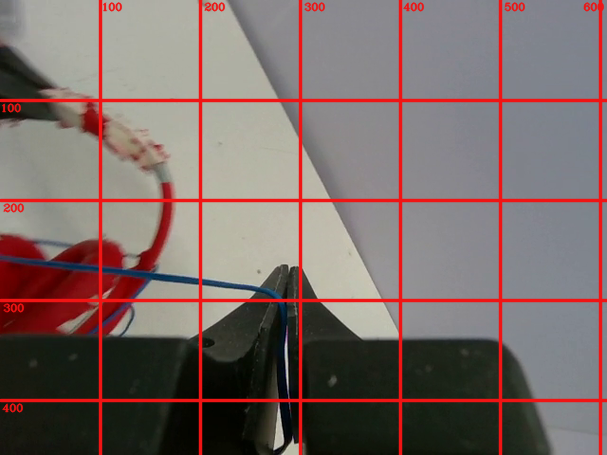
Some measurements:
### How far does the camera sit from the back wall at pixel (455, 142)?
52.0 cm.

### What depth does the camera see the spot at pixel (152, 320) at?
44.9 cm.

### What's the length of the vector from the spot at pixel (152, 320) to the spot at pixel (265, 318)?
40.9 cm.

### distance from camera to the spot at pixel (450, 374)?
3.1 cm.

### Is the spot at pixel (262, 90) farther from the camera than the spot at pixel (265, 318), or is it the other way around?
The spot at pixel (262, 90).

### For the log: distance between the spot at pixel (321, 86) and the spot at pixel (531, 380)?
59.2 cm.

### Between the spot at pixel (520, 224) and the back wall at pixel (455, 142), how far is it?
14.4 cm.

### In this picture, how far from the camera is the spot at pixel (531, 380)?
59.3 cm.

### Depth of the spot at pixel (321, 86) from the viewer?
62.6 cm.

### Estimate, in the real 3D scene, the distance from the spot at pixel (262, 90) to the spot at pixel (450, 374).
69.2 cm.

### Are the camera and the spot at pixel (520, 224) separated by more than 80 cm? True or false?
False.

